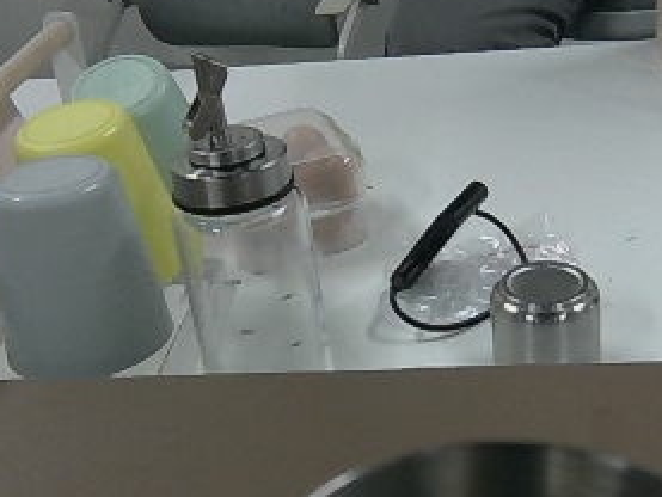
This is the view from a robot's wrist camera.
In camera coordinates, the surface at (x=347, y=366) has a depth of 61.7 cm.
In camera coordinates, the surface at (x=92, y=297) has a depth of 48.2 cm.
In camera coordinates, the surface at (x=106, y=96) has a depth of 58.4 cm.
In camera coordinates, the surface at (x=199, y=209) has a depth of 46.4 cm.
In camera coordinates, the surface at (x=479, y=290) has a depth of 65.8 cm.
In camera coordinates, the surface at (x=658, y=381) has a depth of 39.6 cm.
